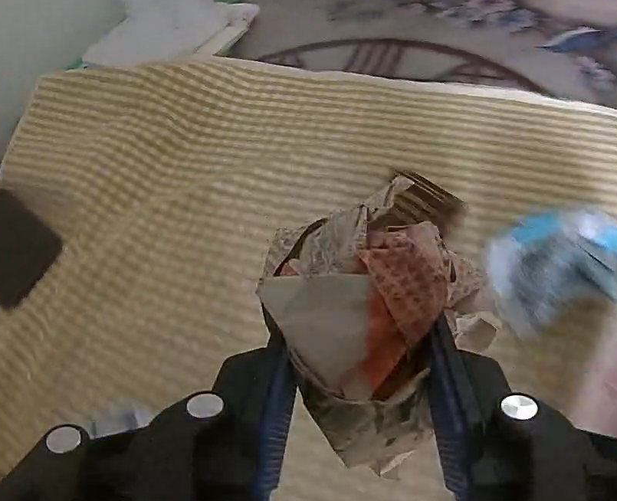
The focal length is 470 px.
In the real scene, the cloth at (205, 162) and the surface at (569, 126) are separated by 29.6 cm, point to point.
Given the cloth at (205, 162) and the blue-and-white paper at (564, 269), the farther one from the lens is the cloth.
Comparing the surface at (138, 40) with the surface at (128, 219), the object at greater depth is the surface at (138, 40).
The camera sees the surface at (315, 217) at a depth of 32.0 cm.
